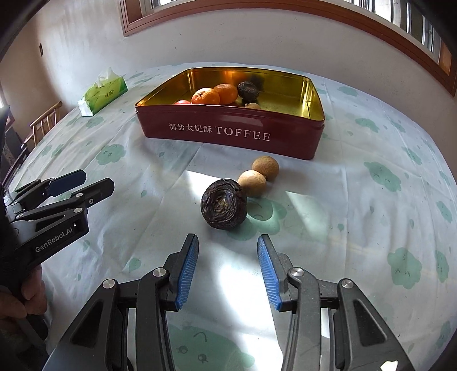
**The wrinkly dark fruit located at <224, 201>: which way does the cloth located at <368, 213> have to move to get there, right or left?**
Left.

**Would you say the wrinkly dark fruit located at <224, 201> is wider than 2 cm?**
Yes.

